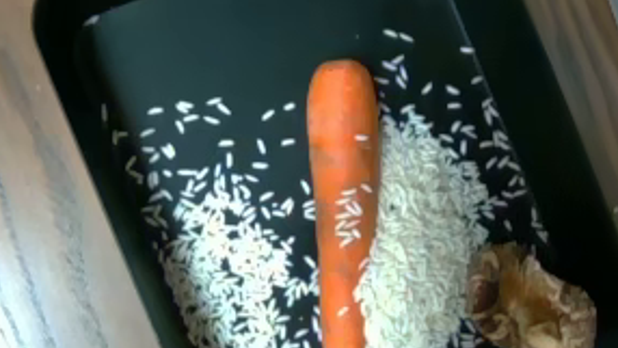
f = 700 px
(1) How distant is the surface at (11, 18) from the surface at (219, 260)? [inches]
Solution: around 5.4 in
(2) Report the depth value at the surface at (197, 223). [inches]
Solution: around 11.8 in
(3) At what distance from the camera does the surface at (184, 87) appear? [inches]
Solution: around 11.9 in
